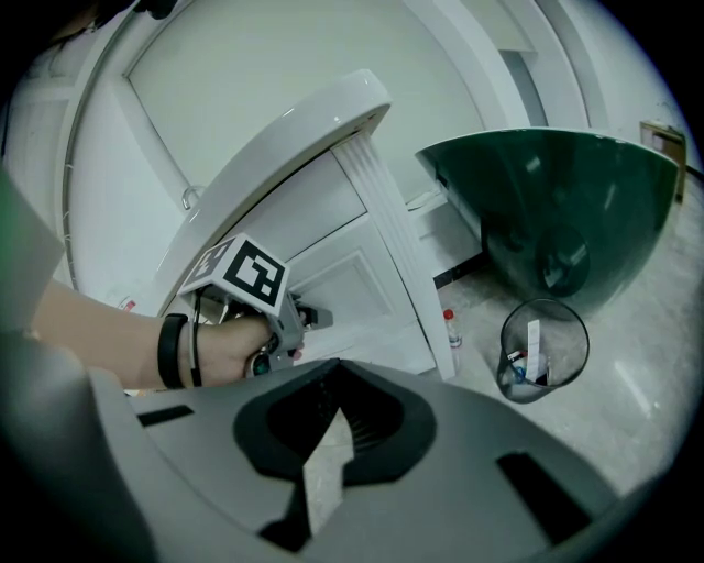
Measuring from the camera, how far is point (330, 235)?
21.5cm

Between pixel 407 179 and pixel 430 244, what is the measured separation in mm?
324

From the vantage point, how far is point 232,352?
12.1 cm

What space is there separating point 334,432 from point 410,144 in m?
1.254

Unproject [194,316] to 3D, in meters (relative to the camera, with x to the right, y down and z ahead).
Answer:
(-0.132, 0.030, 0.112)

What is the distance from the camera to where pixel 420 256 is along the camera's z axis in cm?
24.1

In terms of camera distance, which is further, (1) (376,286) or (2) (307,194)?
(1) (376,286)

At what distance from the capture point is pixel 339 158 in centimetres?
16.8

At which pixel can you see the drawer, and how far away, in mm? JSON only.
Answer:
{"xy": [349, 284], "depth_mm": 260}

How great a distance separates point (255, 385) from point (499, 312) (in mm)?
828

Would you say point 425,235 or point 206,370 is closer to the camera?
point 206,370

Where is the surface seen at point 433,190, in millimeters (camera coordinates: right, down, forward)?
(407, -427, 674)

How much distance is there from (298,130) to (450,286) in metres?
0.875

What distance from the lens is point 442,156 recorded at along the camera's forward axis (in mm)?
236

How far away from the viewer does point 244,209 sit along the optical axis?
0.177 metres

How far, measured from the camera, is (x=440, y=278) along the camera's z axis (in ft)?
2.532

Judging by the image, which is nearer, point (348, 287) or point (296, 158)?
point (296, 158)

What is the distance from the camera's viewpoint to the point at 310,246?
0.735 feet
